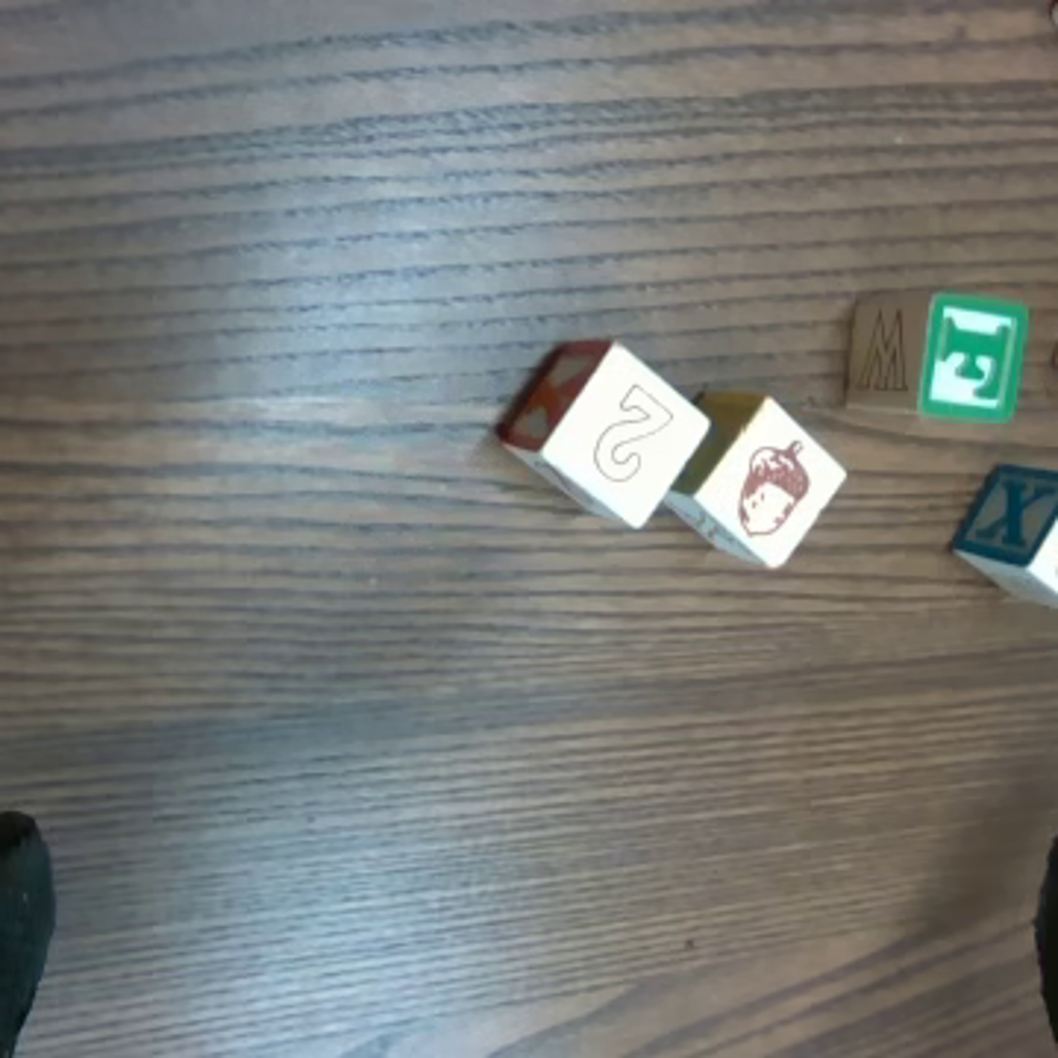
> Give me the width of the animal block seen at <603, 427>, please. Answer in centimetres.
3.9 cm
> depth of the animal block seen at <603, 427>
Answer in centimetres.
20.5 cm
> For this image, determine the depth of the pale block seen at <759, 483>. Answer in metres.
0.221 m
